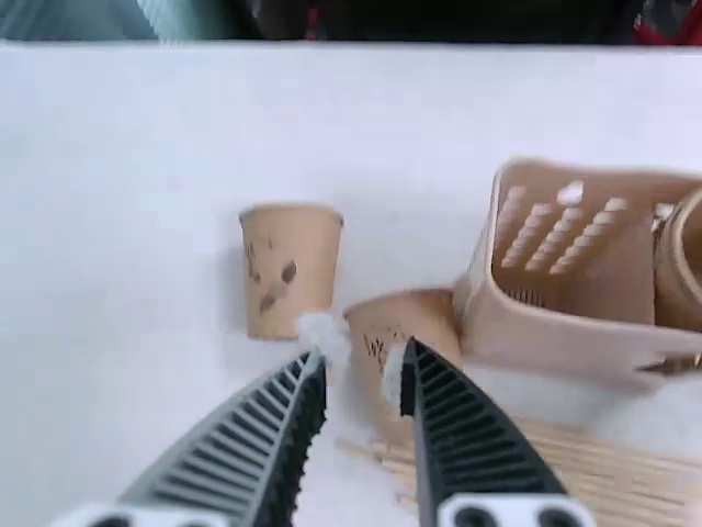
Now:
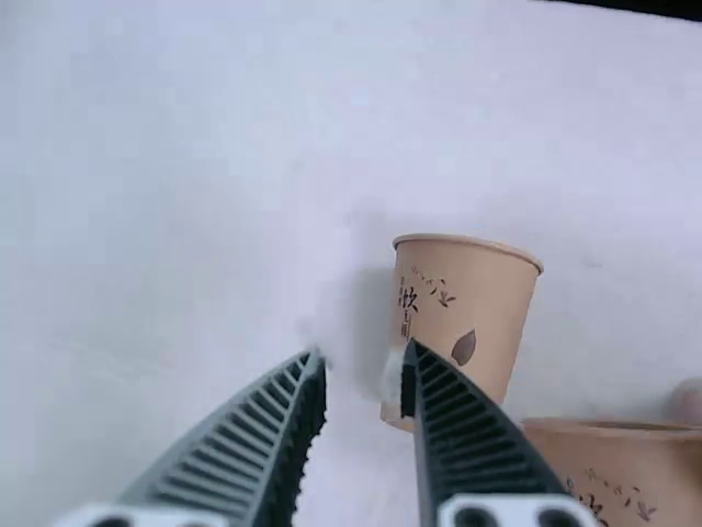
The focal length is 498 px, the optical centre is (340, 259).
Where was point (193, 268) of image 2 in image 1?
[99, 261]
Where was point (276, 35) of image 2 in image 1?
[134, 76]
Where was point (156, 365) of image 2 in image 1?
[83, 339]
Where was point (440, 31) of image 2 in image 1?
[256, 51]
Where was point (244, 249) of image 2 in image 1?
[137, 238]
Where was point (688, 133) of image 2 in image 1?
[442, 90]
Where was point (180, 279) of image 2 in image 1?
[90, 271]
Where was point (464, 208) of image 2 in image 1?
[297, 174]
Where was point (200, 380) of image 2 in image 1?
[120, 343]
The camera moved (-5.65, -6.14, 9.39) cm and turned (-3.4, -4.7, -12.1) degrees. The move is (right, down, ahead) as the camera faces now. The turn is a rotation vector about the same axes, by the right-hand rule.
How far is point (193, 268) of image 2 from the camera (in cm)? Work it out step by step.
Same point in image 1: (99, 261)
Lens distortion: small
Without the rotation = (99, 261) rotated by (3.4, 4.7, 12.1) degrees = (154, 187)
Shift in y = 187 - 268 = -81 px
Pixels from centre = 187 - 259 = -72 px
Depth = (focal length * move down - pixels from centre * move ahead) / shift = (498 * (-6.14) - (-72) * 9.39) / (-81) = (-3057.72 - (-676.08)) / (-81) = -2381.64 / (-81) = 29.4 cm
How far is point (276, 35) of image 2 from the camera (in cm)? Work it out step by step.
Same point in image 1: (134, 76)
Lens distortion: small
Without the rotation = (134, 76) rotated by (3.4, 4.7, 12.1) degrees = (221, 12)
Shift in x = 221 - 276 = -55 px
Pixels from centre = 221 - 340 = -119 px
Depth = (focal length * move right - pixels from centre * move ahead) / shift = (498 * (-5.65) - (-119) * 9.39) / (-55) = (-2813.7 - (-1117.41)) / (-55) = -1696.29 / (-55) = 30.8 cm
